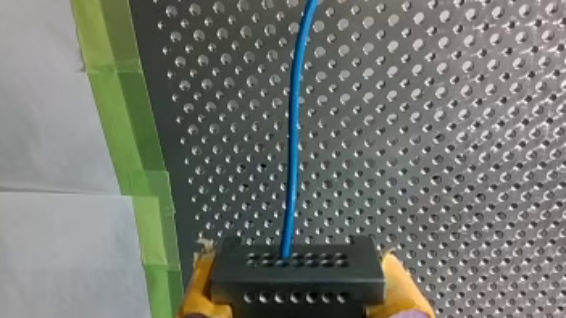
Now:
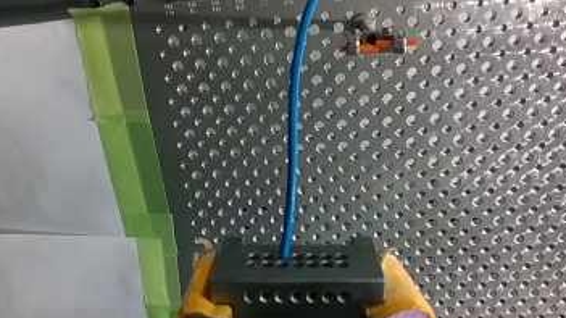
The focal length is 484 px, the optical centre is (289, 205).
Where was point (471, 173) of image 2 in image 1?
[479, 127]
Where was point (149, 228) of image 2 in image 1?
[145, 186]
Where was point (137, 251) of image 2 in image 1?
[134, 209]
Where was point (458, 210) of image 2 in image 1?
[465, 167]
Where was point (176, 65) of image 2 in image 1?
[170, 11]
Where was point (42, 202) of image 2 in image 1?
[34, 159]
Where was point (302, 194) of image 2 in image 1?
[302, 150]
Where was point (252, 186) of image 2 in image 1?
[250, 142]
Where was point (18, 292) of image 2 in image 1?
[13, 252]
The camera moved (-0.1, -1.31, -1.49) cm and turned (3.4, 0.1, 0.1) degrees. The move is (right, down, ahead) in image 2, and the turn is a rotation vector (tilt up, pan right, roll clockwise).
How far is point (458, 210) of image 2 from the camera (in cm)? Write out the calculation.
Match in image 1: (465, 167)
Lens distortion: small
Corrected for the turn = (465, 167) rotated by (-3.4, -0.1, -0.1) degrees = (463, 196)
Parallax in y = 196 - 210 = -14 px
Pixels from centre = 196 - 205 = -9 px
Depth = (focal length × move down - pixels from centre × move ahead) / parallax = (484 × (-1.31) - (-9) × (-1.49)) / (-14) = (-634.04 - 13.41) / (-14) = -647.45 / (-14) = 46.2 cm
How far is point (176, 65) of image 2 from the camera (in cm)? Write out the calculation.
Match in image 1: (170, 11)
Lens distortion: small
Corrected for the turn = (170, 11) rotated by (-3.4, -0.1, -0.1) degrees = (171, 44)
Parallax in y = 44 - 65 = -21 px
Pixels from centre = 44 - 205 = -161 px
Depth = (focal length × move down - pixels from centre × move ahead) / parallax = (484 × (-1.31) - (-161) × (-1.49)) / (-21) = (-634.04 - 239.89) / (-21) = -873.93 / (-21) = 41.6 cm
